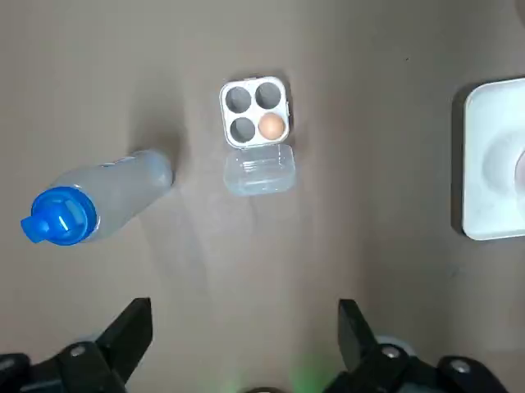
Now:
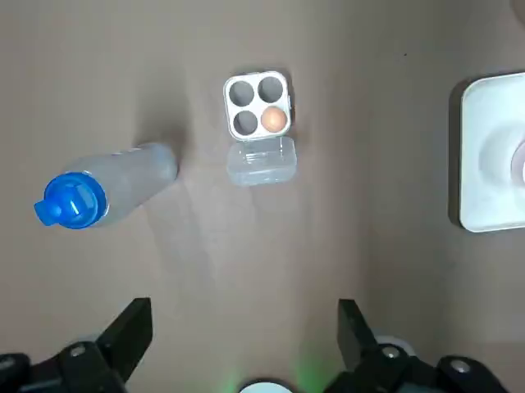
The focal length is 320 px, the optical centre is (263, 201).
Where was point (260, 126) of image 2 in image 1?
[257, 133]
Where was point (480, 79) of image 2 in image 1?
[483, 85]
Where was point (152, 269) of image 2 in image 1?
[148, 278]
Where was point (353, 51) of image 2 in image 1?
[352, 56]
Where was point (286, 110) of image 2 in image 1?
[284, 117]
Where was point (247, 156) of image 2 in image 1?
[244, 164]
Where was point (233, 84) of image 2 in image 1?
[229, 90]
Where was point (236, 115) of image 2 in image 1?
[233, 122]
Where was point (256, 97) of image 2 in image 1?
[253, 103]
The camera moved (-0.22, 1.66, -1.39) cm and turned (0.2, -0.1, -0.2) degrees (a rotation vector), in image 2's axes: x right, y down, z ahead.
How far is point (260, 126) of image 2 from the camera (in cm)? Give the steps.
Same point in image 1: (257, 133)
Lens distortion: small
Corrected for the turn = (257, 133) rotated by (-0.2, 0.1, 0.2) degrees = (258, 134)
Disparity in y = 134 − 126 = 8 px, too small to triangulate
Depth by eye ≈ 51.5 cm
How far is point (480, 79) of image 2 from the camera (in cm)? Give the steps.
Same point in image 1: (483, 85)
Lens distortion: small
Corrected for the turn = (483, 85) rotated by (-0.2, 0.1, 0.2) degrees = (484, 87)
Disparity in y = 87 − 79 = 8 px, too small to triangulate
Depth by eye ≈ 51.4 cm
